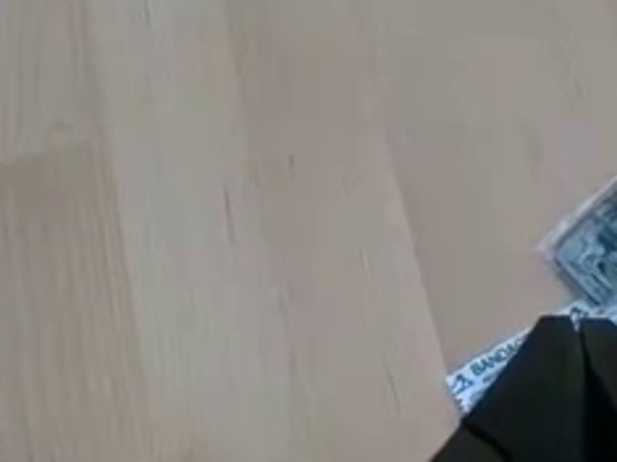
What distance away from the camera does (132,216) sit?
0.308 meters

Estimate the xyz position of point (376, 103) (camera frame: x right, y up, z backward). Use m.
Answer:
(0.025, 0.046, -0.307)

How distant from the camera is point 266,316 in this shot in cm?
29.0

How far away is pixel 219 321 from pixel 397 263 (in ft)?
0.200

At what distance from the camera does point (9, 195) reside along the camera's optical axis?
31.8cm

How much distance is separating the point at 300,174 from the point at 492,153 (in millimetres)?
67

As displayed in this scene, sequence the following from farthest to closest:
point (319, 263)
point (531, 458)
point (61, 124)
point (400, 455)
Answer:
1. point (61, 124)
2. point (319, 263)
3. point (400, 455)
4. point (531, 458)

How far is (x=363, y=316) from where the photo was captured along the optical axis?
28.4cm

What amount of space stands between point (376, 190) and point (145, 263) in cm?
8.0

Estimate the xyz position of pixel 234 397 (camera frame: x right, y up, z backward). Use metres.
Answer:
(-0.021, -0.053, -0.284)

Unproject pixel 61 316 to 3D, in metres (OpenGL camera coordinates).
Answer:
(-0.077, -0.027, -0.301)

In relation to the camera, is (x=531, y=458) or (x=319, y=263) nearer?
(x=531, y=458)

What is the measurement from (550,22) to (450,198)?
7.9cm

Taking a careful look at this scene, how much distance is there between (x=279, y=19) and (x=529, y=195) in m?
0.113

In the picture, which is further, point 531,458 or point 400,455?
point 400,455

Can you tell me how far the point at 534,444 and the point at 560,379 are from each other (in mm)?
15

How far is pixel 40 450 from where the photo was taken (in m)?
0.289

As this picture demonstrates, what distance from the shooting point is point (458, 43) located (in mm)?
309

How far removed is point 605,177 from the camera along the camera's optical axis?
285mm

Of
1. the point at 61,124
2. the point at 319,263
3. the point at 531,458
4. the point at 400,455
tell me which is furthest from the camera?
the point at 61,124

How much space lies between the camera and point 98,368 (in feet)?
0.965

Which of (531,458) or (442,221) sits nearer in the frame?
(531,458)

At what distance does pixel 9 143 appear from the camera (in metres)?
0.324
